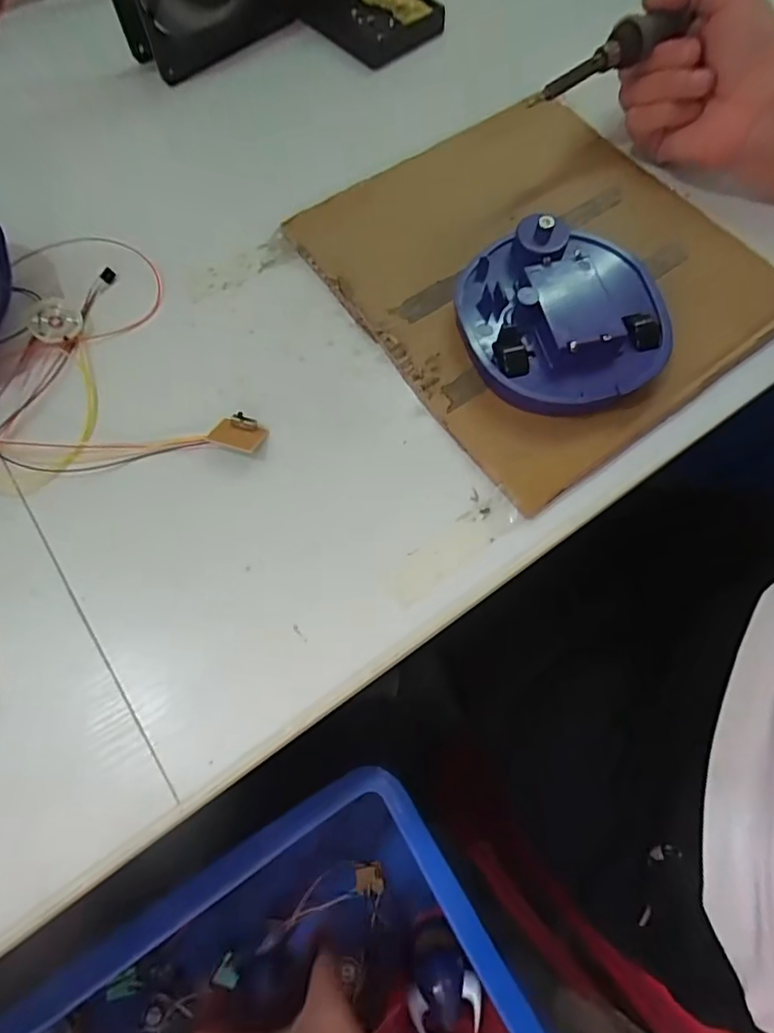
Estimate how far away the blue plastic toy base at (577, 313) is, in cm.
28.1
